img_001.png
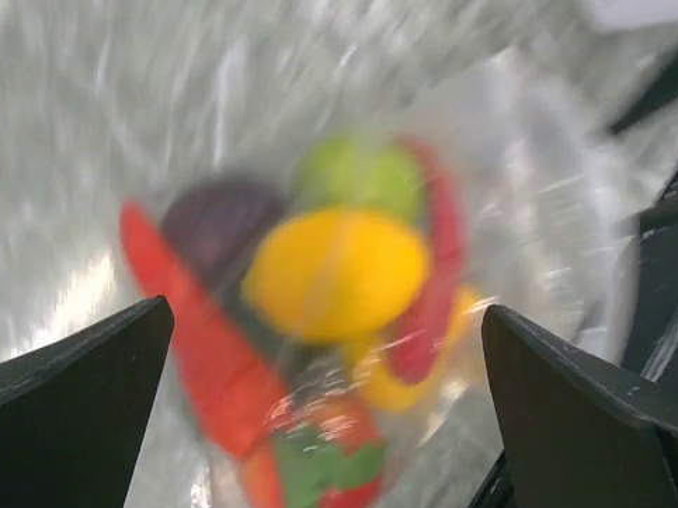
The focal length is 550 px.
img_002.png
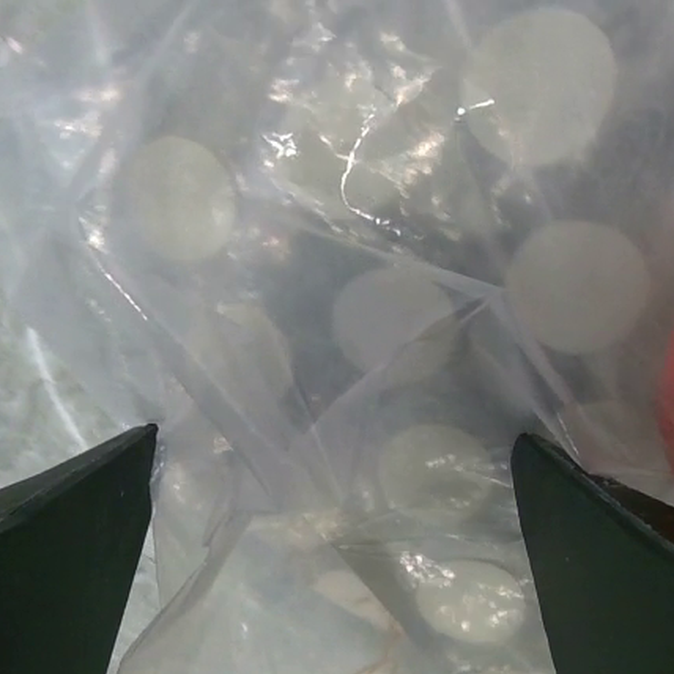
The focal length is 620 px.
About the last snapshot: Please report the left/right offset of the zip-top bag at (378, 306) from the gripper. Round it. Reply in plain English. The side-to-side move that centers the gripper on the zip-top bag at (378, 306) is 1 cm to the right.
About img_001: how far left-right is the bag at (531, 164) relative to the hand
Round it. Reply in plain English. The left/right gap between the gripper fingers and the bag at (531, 164) measures 14 cm to the right.
